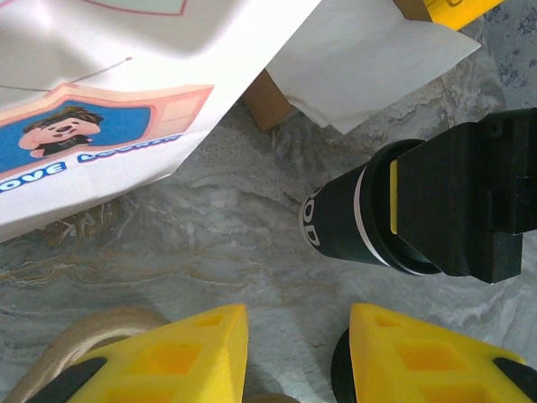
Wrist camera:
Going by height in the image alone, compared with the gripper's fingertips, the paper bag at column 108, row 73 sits higher.
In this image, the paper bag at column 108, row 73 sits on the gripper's left.
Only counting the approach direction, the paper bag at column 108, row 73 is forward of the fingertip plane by 0.02 m.
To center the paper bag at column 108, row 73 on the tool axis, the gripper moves 0.05 m to the left and 0.06 m up.
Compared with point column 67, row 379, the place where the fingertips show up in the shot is higher.
